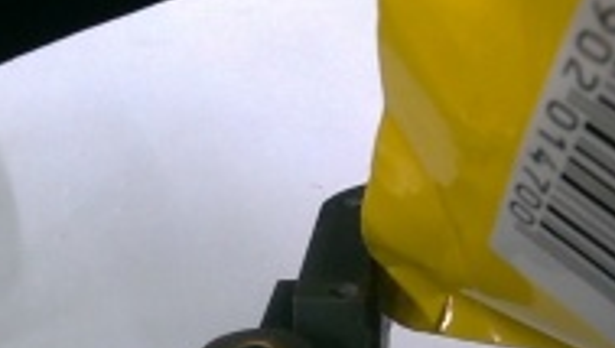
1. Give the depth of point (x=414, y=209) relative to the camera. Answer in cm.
7.8 centimetres
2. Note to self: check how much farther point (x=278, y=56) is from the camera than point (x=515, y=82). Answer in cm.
29.9 centimetres
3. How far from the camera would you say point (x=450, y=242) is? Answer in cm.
7.4 centimetres
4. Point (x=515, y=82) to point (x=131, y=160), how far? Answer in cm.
28.2 centimetres
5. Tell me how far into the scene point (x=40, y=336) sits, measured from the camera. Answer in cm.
26.8 centimetres
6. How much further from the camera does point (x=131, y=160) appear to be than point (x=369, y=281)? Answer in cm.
23.9 centimetres
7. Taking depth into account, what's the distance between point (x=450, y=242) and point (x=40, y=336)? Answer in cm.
22.9 centimetres
